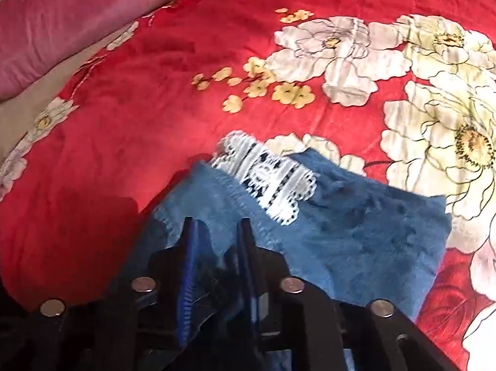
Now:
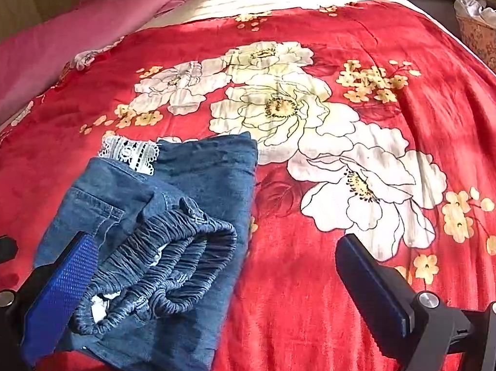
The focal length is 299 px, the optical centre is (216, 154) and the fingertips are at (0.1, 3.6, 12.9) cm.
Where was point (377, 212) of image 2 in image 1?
out of view
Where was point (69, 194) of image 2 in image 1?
[156, 219]
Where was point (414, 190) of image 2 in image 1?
out of view
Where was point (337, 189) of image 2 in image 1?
out of view
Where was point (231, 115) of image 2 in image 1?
[412, 133]
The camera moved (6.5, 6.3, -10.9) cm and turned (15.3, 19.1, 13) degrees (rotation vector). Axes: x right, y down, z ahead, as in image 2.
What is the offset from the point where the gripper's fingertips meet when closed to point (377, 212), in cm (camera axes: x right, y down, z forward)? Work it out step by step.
In image 1: out of view, so can't triangulate
Depth by eye ≈ 21.0 cm
Right of the camera ≈ 12.9 cm
Down from the camera ≈ 4.7 cm
Offset = (right, down, depth) − fingertips = (12.9, 4.7, 21.0) − (0.1, 3.6, 12.9) = (12.8, 1.1, 8.1) cm
Would closing now pinch that exact spot? no
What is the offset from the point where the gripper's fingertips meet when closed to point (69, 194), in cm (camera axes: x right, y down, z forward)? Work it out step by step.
In image 1: (156, 219)
Lens distortion: large, but it has little effect on this depth
With the camera's turn undone = (156, 219) rotated by (-15.3, -19.1, -13) degrees = (58, 355)
Parallax in y = 355 − 194 = 161 px
Pixels from centre = 355 − 154 = 201 px
Depth = (focal length × move down − pixels from centre × move ahead) ÷ parallax = (299 × 6.3 − 201 × (-10.9)) ÷ 161 = (1883.7 − (-2190.9)) ÷ 161 = 4074.6 ÷ 161 = 25.3 cm
Right of the camera ≈ -13.7 cm
Down from the camera ≈ 3.7 cm
Offset = (right, down, depth) − fingertips = (-13.7, 3.7, 25.3) − (0.1, 3.6, 12.9) = (-13.8, 0.1, 12.4) cm
Would closing now pinch that exact spot? no
